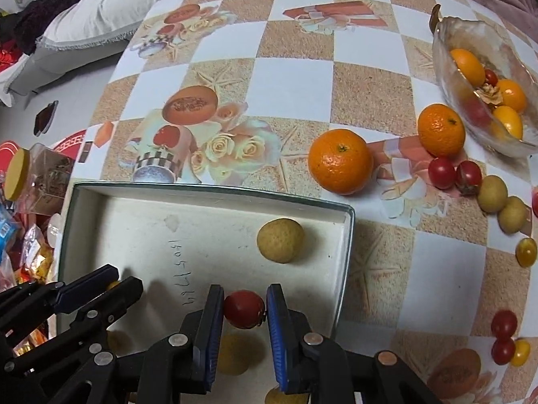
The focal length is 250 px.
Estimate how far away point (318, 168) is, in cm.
12.7
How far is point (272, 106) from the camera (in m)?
0.17
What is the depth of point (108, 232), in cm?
19.1
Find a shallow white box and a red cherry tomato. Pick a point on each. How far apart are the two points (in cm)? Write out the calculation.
Shallow white box: pixel (209, 193), depth ≈ 14.0 cm
Red cherry tomato: pixel (244, 309), depth ≈ 11.5 cm
Gap in the image plane ≈ 6.2 cm
Depth gap = 14.0 − 11.5 = 2.5 cm
Total distance = √(gap in the image plane² + depth gap²) = √(6.2² + 2.5²) = 6.7 cm
